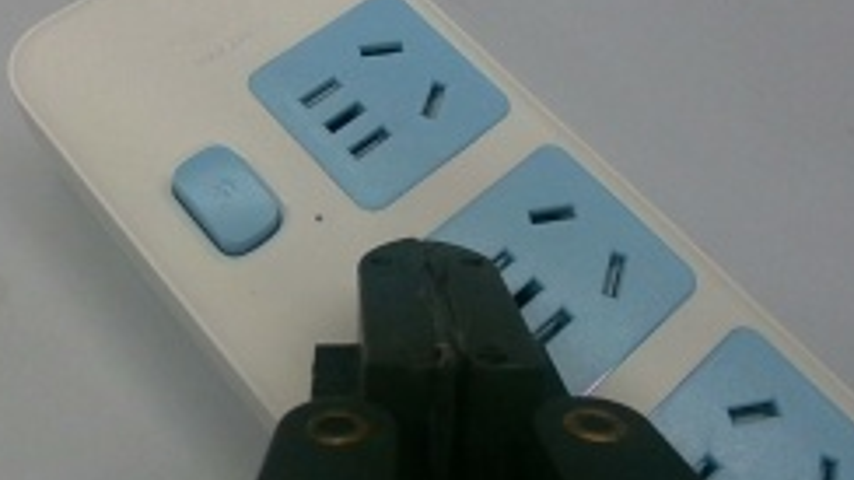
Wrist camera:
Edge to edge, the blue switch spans 0.5 inches.
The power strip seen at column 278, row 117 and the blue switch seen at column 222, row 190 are 0.7 inches apart.
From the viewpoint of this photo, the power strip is 5.0 inches away.
